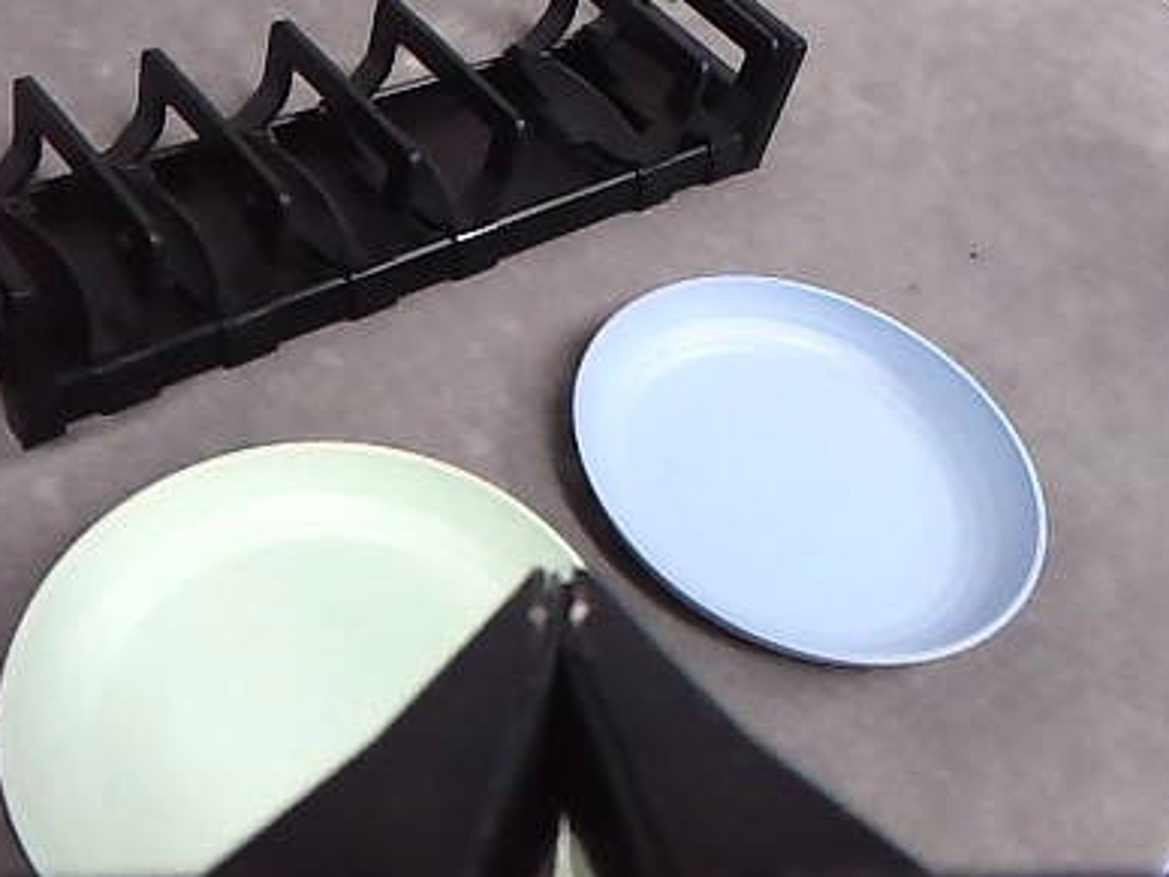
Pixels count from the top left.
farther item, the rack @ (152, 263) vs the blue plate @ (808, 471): the blue plate
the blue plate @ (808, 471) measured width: 20 cm
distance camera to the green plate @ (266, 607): 48 cm
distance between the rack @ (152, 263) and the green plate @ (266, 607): 13 cm
